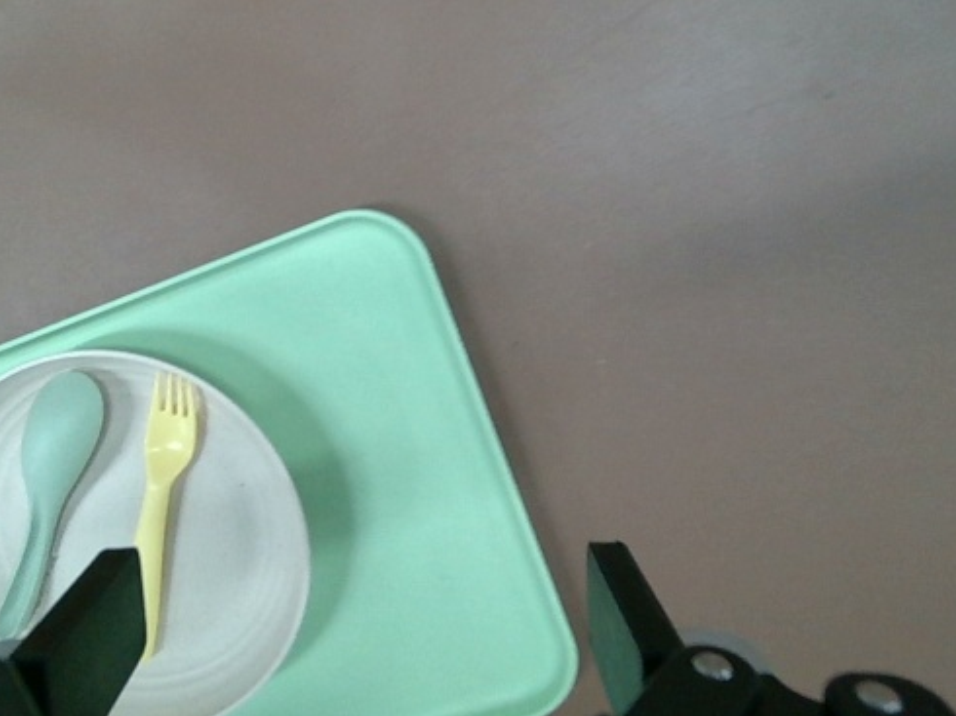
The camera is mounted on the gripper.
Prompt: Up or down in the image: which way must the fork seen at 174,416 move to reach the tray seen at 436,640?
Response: Down

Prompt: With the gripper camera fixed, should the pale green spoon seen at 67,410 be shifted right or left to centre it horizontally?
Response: Right

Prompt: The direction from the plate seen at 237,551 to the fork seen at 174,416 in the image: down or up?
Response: Up

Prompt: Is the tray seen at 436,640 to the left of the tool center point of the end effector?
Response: No

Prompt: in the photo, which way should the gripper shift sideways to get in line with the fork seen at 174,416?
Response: Left

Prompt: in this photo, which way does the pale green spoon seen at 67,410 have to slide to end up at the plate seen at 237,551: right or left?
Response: Right

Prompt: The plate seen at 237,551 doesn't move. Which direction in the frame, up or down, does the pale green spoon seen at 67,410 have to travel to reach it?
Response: Down

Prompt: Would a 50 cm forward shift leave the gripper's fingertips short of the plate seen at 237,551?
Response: No

